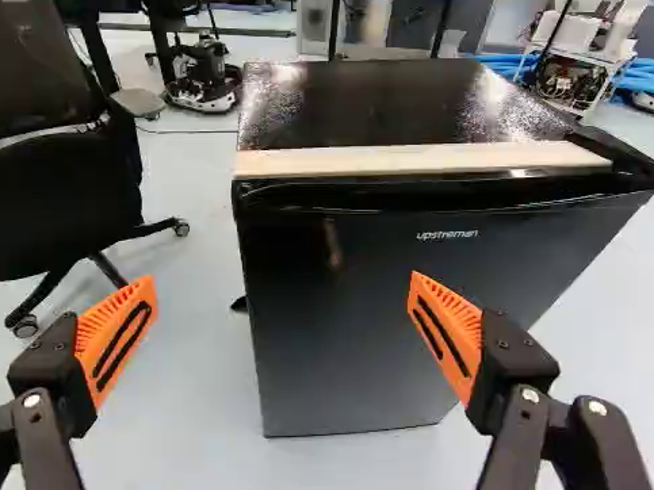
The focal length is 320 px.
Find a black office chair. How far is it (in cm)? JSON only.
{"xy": [38, 199], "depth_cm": 80.4}
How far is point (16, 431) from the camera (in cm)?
9.4
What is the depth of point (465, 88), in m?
0.503
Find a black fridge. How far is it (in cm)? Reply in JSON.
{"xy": [351, 336], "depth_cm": 49.2}
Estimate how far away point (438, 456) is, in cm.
79.6
